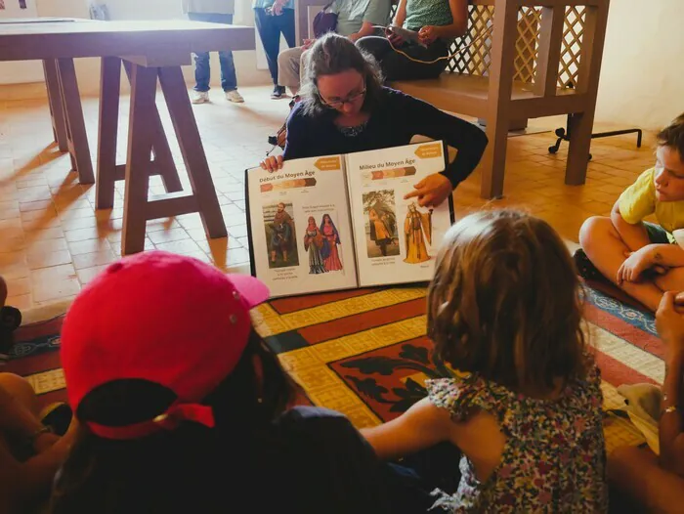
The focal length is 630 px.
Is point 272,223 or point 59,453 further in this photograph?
point 272,223

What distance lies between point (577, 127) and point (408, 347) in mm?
1638

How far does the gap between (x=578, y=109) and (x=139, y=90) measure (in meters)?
1.70

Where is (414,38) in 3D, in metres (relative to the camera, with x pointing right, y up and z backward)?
(0.31, 0.93, -2.67)

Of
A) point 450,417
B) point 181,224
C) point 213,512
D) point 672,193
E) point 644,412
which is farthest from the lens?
point 181,224

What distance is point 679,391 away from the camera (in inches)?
37.7

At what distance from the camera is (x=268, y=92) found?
16.4 ft

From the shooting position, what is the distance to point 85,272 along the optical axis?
1752 mm

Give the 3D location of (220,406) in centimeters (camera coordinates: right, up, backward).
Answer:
(-11, -13, -56)

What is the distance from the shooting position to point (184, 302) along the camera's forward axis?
1.74ft

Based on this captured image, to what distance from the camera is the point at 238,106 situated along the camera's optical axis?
438cm

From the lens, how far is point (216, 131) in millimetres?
3529

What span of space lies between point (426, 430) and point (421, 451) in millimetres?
179

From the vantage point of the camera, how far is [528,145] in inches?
127

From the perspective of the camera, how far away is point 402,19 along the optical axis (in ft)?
9.71

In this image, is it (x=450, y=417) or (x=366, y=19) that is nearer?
(x=450, y=417)

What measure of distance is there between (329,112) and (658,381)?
0.99 metres

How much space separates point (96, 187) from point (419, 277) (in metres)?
1.31

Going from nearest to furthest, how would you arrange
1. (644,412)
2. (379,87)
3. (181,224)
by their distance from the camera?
(644,412) < (379,87) < (181,224)

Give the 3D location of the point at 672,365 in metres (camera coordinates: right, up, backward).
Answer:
(0.53, -0.17, -1.00)

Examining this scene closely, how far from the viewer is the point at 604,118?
385 cm

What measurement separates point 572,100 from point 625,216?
3.46 ft

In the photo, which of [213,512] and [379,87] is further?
[379,87]
